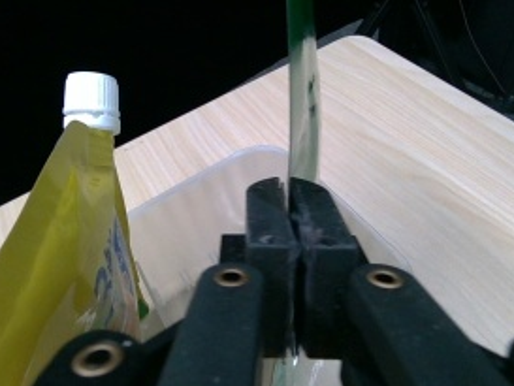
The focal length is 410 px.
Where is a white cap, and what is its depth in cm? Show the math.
Location: (91, 87)
Edge pixels: (64, 99), (118, 104)
Size in the image = √((118 − 64)² + (104 − 99)²) = 54 px
Real size ≈ 1.9 cm
Depth = focal length × real size ÷ size in the image = 410 × 1.9 ÷ 54 = 14.4 cm
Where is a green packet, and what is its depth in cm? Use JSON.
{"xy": [59, 289], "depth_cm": 8.7}
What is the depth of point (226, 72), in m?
1.023
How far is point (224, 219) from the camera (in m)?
0.291
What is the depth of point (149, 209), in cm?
25.1
